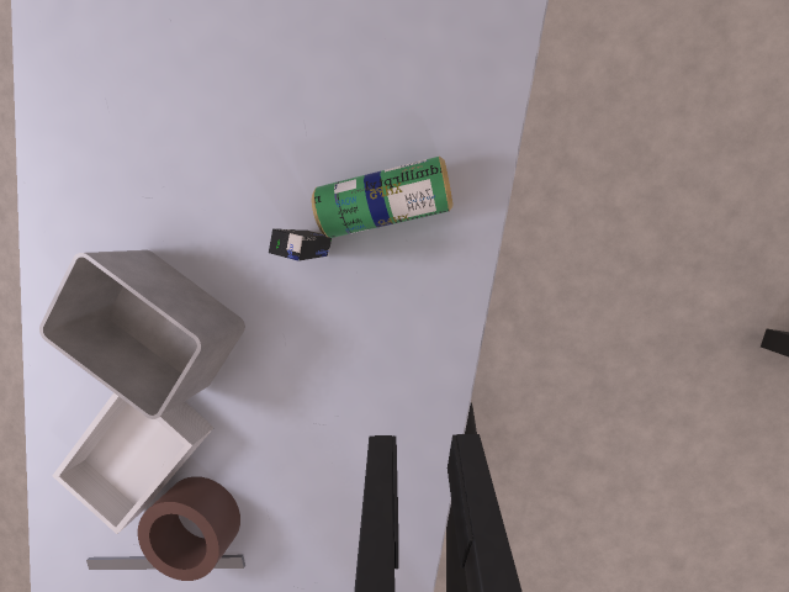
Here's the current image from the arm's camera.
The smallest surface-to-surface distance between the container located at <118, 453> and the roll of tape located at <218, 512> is 0.9 centimeters.
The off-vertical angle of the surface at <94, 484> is 0°.
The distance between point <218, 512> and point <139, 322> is 25.4 centimeters.
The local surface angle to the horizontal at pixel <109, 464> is 0°.
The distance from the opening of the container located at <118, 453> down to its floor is 3.5 centimeters.
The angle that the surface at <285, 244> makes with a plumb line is 90°.
